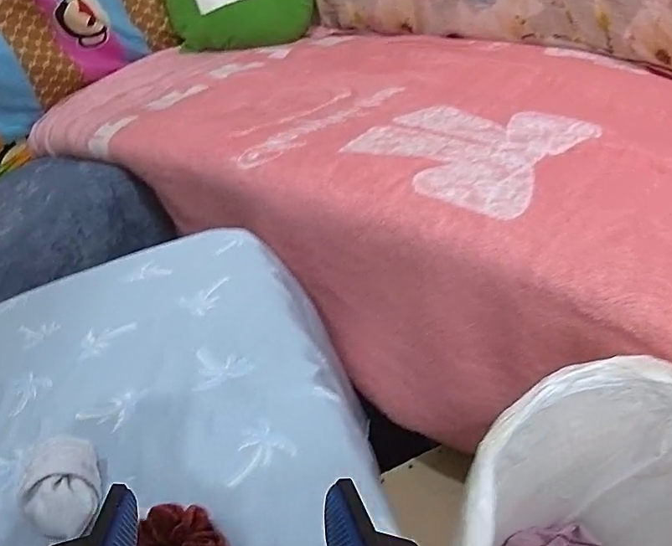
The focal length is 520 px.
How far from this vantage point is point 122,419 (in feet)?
1.074

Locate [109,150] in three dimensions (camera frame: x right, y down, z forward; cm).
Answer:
(-35.2, -21.1, 76.9)

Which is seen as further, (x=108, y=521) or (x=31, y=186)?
(x=31, y=186)

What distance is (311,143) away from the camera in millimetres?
561

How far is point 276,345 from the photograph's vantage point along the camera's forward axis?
375 millimetres

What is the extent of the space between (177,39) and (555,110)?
960mm

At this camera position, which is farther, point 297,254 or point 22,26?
point 22,26

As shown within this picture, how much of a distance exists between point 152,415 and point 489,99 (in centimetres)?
55.3

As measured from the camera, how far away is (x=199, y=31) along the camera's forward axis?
1.133m

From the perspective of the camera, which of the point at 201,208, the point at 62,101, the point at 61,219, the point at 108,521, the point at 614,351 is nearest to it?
the point at 108,521

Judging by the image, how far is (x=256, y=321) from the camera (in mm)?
399

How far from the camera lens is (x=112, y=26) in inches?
40.15

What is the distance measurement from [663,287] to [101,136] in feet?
2.674

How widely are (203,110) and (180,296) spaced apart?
406 mm

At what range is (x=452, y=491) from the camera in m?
0.501

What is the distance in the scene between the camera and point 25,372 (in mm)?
379

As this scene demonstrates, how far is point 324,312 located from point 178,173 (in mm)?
275

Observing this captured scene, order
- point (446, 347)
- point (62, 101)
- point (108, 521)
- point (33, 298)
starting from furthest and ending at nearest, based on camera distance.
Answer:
point (62, 101), point (33, 298), point (446, 347), point (108, 521)

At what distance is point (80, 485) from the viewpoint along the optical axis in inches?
9.73

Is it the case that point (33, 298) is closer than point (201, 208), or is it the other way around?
point (33, 298)

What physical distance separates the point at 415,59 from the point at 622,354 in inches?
25.52

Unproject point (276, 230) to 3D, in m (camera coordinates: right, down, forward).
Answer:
(-0.061, -0.044, 0.541)

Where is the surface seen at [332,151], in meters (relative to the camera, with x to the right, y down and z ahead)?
(-0.001, -0.128, 0.536)
